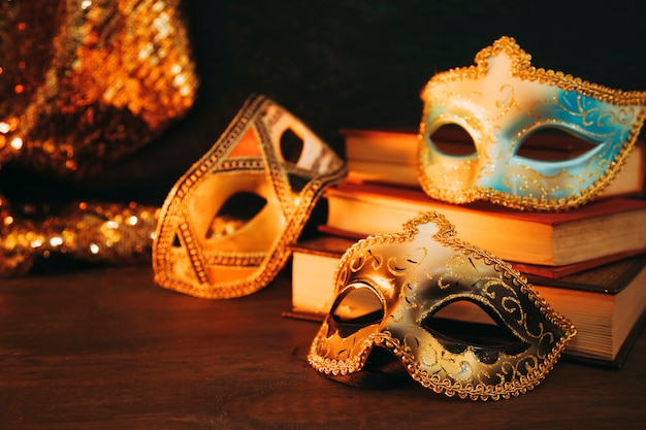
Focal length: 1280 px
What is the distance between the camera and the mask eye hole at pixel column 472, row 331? Around 34in.
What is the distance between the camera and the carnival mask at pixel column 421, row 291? Around 30in.
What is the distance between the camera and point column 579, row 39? Around 43in.
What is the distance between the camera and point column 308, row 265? Around 36in.
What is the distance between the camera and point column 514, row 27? Around 43in.
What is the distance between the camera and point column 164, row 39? Around 43in.
